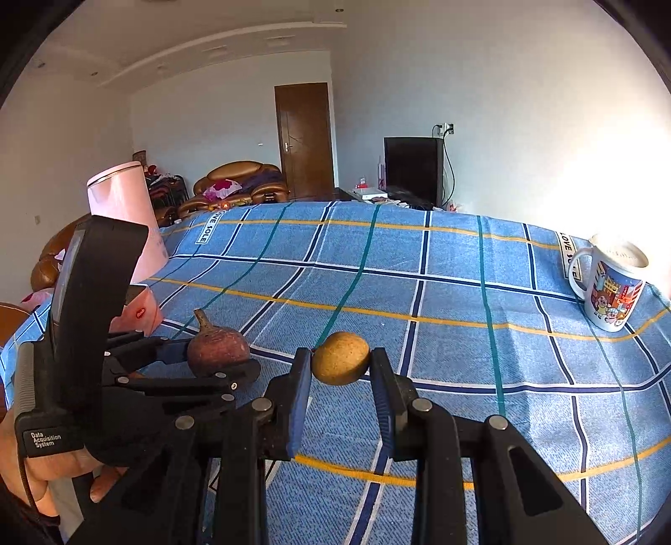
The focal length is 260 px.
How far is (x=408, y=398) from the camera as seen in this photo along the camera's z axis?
79 mm

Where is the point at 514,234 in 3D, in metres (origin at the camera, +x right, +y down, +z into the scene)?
(0.252, -0.077, 0.301)

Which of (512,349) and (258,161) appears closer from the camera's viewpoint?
(512,349)

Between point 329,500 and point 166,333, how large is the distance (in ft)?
0.81

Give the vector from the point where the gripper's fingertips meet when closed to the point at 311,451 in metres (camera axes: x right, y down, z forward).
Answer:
(-0.018, 0.068, 0.012)

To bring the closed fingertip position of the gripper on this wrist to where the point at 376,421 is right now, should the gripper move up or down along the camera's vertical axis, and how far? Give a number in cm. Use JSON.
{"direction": "down", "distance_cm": 5.4}

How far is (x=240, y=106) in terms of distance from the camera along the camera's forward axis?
3192 millimetres

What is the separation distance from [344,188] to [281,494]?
4.35 meters

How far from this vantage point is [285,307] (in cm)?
27.8

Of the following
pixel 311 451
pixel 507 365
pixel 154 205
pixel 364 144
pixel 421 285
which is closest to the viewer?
pixel 311 451

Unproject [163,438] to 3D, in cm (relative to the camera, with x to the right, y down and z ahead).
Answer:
(-5.0, 4.3, 5.1)

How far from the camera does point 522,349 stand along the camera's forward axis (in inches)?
7.43

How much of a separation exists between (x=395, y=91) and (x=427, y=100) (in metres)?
0.55

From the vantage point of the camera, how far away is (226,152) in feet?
11.50

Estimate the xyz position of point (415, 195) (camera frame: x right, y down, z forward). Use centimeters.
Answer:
(54.2, -65.4, 168.1)

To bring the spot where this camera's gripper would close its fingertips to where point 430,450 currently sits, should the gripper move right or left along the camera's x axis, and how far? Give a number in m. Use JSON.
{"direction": "right", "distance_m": 0.023}

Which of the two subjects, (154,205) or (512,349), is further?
(154,205)

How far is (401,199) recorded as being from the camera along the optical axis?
6.068 feet

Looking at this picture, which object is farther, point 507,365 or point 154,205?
point 154,205

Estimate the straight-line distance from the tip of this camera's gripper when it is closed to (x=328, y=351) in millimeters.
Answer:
20

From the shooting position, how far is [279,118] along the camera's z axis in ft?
11.49

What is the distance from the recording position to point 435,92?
1289 mm

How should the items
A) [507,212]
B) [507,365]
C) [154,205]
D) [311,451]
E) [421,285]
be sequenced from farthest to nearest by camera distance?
1. [154,205]
2. [507,212]
3. [421,285]
4. [507,365]
5. [311,451]

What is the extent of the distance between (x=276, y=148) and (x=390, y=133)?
2.39 m

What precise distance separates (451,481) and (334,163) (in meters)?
4.69

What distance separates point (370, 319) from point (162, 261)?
1.348 feet

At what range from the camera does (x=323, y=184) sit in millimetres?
4314
